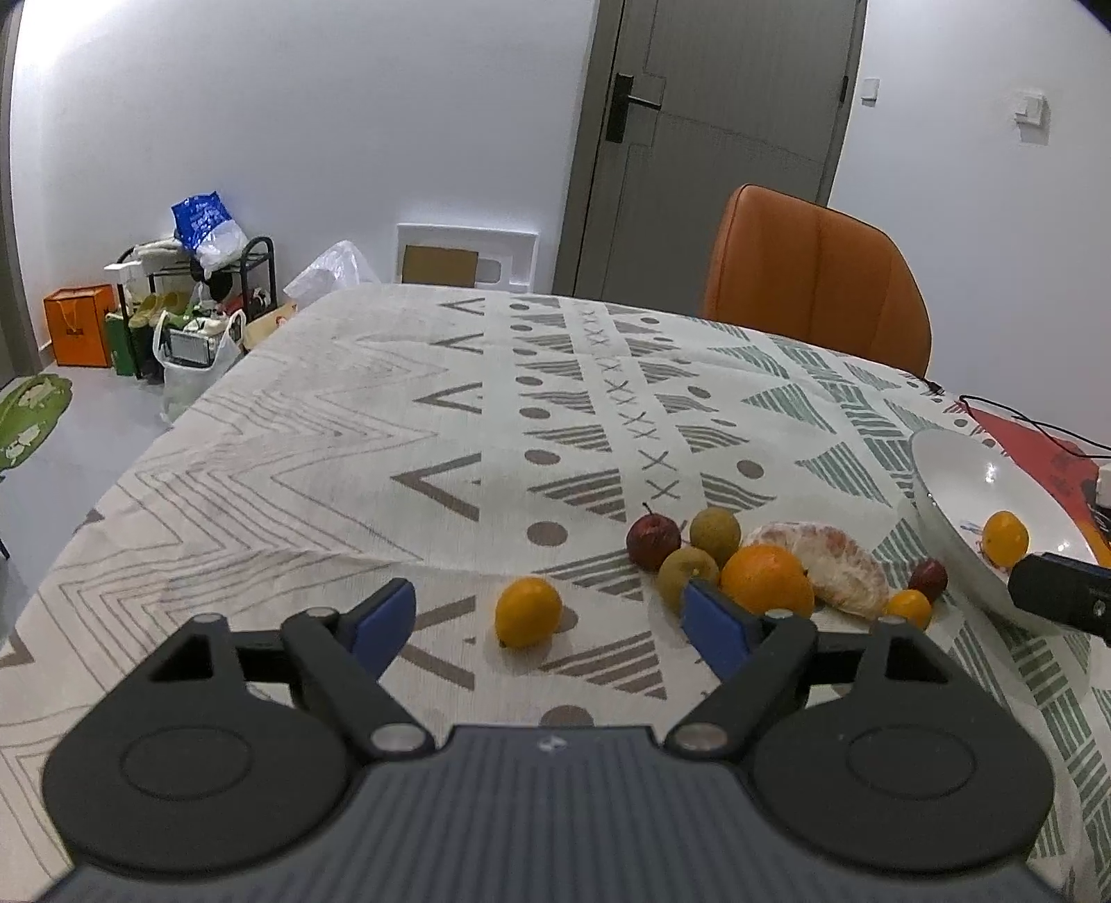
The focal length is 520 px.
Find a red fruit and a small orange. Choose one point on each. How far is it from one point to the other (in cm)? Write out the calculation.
Red fruit: pixel (653, 537), depth ≈ 22.4 cm
Small orange: pixel (762, 578), depth ≈ 19.0 cm
Gap in the image plane ≈ 4.0 cm
Depth gap = 22.4 - 19.0 = 3.4 cm
Straight-line distance = √(gap in the image plane² + depth gap²) = √(4.0² + 3.4²) = 5.2 cm
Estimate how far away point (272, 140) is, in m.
1.306
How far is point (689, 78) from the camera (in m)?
1.252
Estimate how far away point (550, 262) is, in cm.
163.1
